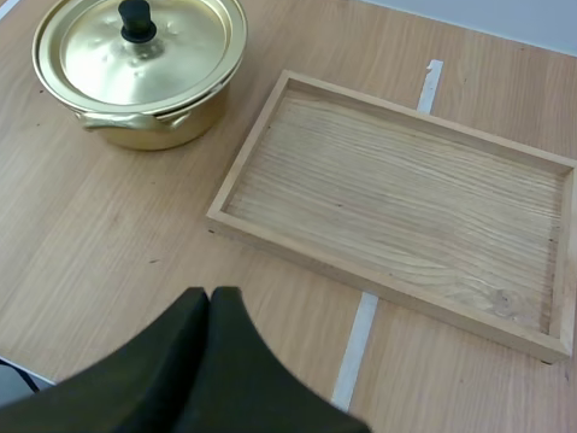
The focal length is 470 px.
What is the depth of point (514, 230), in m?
0.361
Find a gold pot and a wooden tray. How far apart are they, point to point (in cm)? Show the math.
Gold pot: at (139, 51), depth ≈ 36.3 cm
Wooden tray: at (449, 220), depth ≈ 36.5 cm
Offset in the image plane ≈ 27.6 cm
Depth offset = 36.5 - 36.3 = 0.2 cm
Straight-line distance = √(offset in the image plane² + depth offset²) = √(27.6² + 0.2²) = 27.6 cm
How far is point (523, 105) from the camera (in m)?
0.434
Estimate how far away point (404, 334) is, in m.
0.329
